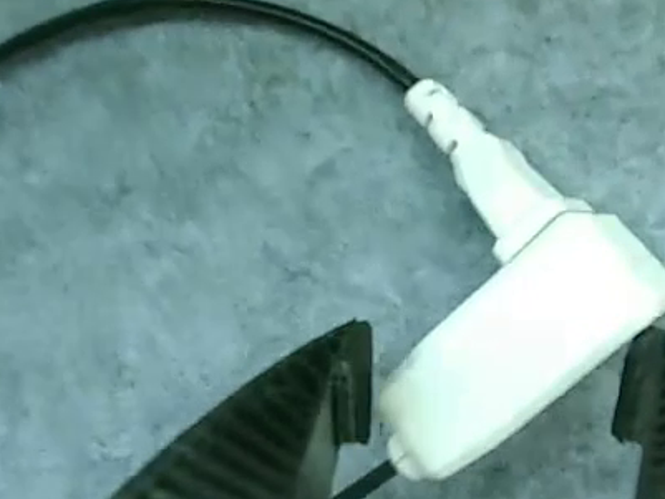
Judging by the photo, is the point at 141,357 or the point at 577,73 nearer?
the point at 577,73

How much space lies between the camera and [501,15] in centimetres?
14.5

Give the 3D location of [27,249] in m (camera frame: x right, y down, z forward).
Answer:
(-0.073, 0.000, 0.193)

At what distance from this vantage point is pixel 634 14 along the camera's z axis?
13.6cm

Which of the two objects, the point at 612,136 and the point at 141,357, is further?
the point at 141,357

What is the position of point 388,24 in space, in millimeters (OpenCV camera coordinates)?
(12, -47, 153)

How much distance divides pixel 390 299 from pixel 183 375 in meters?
0.054

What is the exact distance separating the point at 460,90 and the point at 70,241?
100 millimetres

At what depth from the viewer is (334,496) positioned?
17.1 centimetres

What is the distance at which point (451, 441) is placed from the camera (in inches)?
5.03

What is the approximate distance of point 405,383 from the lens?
12.6cm

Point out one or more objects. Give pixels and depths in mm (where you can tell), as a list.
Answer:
- black cord (161, 0)
- white two-prong plug (526, 332): 124 mm

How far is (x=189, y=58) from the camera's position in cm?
17.1

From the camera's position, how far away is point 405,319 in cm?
15.9

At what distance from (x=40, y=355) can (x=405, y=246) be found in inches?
3.82

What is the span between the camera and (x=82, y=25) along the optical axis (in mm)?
181

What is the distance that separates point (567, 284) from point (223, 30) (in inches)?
3.71
